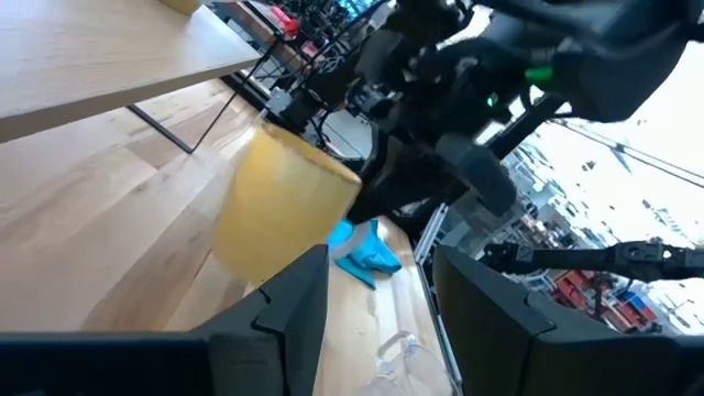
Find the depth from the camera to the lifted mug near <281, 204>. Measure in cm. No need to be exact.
23 cm
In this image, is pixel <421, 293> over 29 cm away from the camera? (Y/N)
Y
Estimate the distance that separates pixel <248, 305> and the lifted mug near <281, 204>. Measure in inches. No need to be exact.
6 in
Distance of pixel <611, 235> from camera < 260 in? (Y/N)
Y
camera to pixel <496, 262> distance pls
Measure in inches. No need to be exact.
34 in
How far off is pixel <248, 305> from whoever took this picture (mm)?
68 mm
